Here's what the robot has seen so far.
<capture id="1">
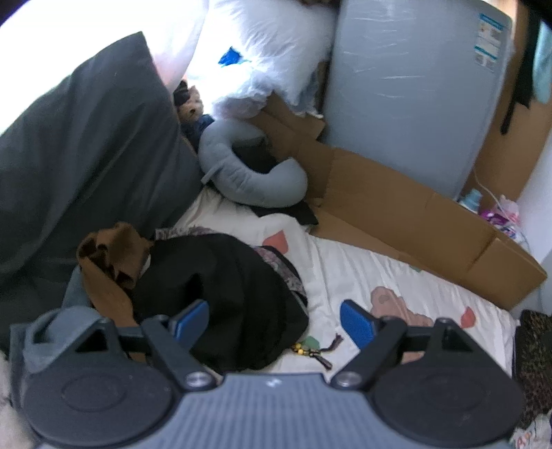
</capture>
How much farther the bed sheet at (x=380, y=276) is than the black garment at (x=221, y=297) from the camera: 21.7 cm.
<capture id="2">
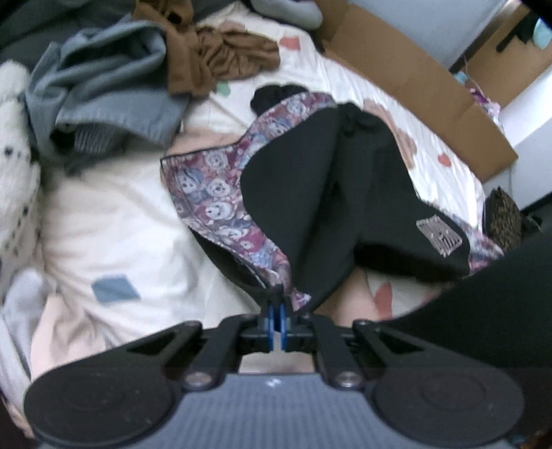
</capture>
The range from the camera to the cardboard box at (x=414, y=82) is 63.2 cm.
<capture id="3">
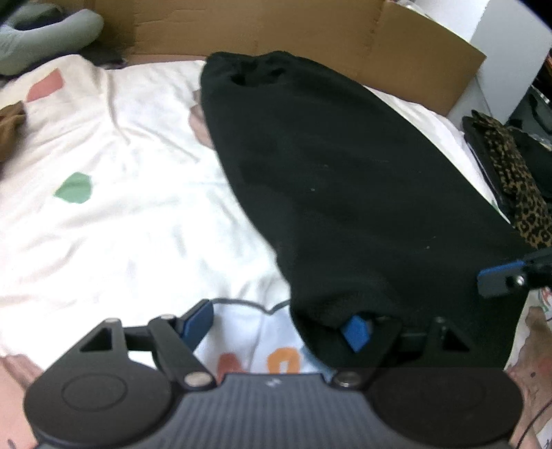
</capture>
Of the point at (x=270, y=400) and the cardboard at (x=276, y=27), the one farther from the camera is the cardboard at (x=276, y=27).
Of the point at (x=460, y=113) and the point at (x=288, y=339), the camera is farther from the point at (x=460, y=113).
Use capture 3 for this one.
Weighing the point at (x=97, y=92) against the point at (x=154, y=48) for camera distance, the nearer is the point at (x=97, y=92).
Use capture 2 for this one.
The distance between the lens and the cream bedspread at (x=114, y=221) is 31.2 cm.
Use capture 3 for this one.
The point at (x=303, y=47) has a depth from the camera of 42.6 cm.
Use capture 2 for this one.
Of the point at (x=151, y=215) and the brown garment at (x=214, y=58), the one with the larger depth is the brown garment at (x=214, y=58).
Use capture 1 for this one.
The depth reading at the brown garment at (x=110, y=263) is 34.1 cm.
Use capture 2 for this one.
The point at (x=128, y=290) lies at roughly 28.8 cm from the camera.
